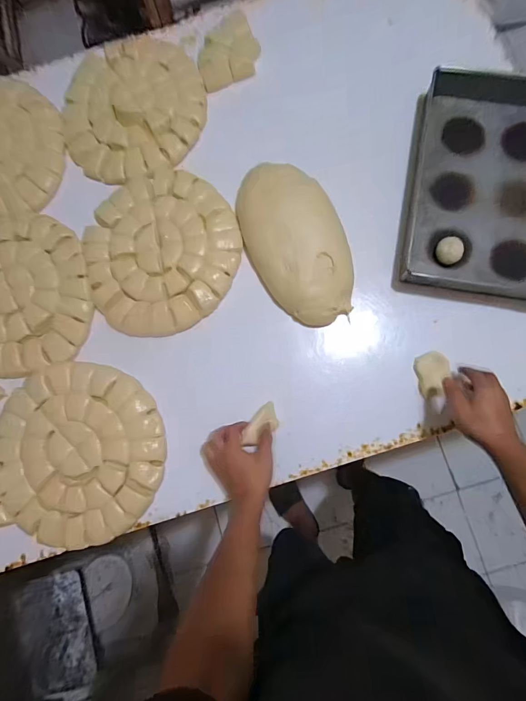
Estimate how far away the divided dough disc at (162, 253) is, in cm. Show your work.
Edges: (162, 169), (162, 336)
Real size ≈ 31.8 cm
Apparent size = 336 - 169 = 167 px
Focal length ≈ 360 px
Depth = focal length × real size / apparent size = 360 × 31.8 / 167 = 68.6 cm
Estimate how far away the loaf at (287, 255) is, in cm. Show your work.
Edges: (255, 166), (333, 322)
Real size ≈ 31.4 cm
Apparent size = √((333 - 255)² + (322 - 166)²) = 174 px
Depth = focal length × real size / apparent size = 360 × 31.4 / 174 = 65.0 cm
